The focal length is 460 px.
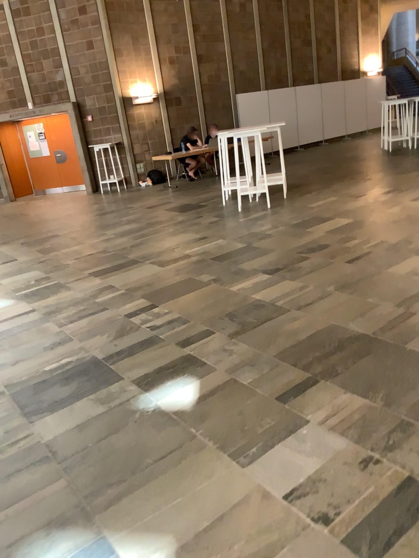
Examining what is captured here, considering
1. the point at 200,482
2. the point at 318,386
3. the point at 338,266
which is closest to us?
the point at 200,482

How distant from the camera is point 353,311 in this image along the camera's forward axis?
3355 millimetres

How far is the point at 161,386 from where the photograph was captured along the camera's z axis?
2.74 m

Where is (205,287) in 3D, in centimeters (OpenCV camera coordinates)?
(-3, 14, 422)

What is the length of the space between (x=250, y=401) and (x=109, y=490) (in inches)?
33.8

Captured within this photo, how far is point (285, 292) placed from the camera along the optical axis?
386 cm

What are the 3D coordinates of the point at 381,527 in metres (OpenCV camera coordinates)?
(0.62, 0.92, 1.66)

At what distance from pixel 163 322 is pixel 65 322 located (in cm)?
88

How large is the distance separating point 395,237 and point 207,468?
3.51 m

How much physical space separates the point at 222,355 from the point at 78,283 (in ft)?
7.65

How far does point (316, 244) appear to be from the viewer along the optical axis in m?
4.91

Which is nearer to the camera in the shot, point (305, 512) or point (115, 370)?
point (305, 512)

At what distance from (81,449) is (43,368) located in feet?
3.30

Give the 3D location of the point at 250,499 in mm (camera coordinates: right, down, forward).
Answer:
(171, 914, 1863)

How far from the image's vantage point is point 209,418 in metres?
2.40

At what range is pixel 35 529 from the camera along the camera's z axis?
72.8 inches

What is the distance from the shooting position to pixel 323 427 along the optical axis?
221 centimetres

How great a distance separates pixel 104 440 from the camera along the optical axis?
2330mm

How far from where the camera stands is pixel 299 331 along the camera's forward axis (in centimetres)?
318

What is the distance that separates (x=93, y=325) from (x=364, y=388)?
7.13ft

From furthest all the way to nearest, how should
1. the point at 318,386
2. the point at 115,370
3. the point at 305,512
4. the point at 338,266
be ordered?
1. the point at 338,266
2. the point at 115,370
3. the point at 318,386
4. the point at 305,512

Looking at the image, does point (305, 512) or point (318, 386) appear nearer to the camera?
point (305, 512)

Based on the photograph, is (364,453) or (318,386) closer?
(364,453)
